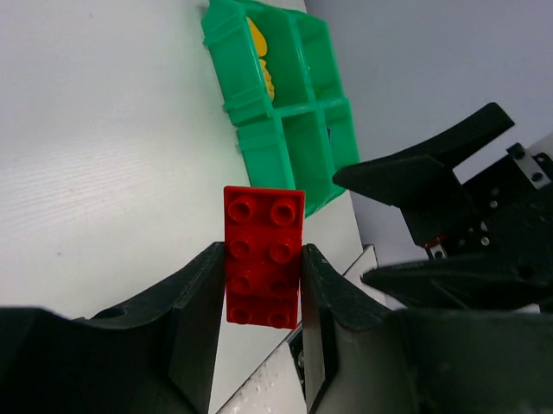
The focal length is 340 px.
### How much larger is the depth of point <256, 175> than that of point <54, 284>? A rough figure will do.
Depth-wise, point <256, 175> exceeds point <54, 284> by 20 centimeters.

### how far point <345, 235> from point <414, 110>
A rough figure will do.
Point <345, 235> and point <414, 110> sit about 29 centimeters from each other.

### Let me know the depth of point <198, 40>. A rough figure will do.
From the lens, point <198, 40> is about 45 centimeters away.

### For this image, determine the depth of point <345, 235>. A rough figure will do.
The camera's distance to point <345, 235> comes out to 73 centimeters.

